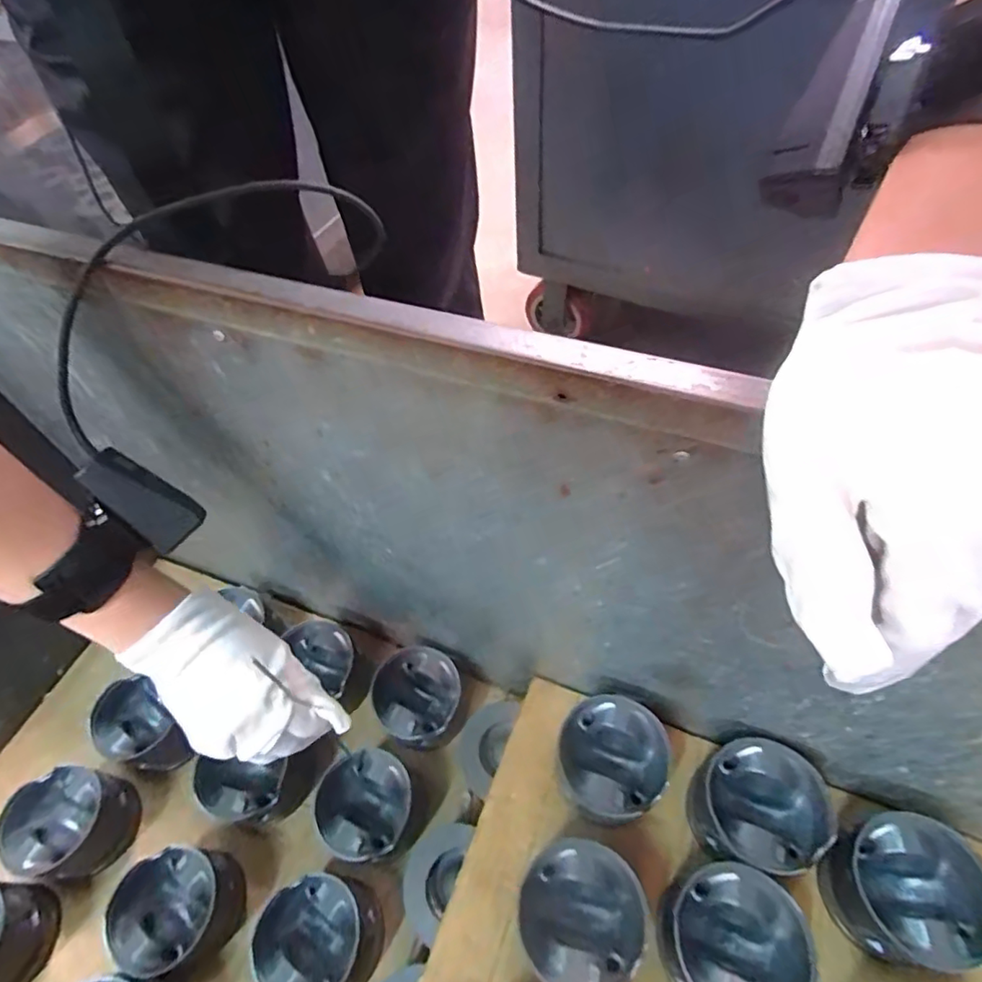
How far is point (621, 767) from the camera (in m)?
0.436
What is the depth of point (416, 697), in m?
0.557
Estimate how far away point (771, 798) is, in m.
0.413
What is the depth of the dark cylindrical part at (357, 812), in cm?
54.0
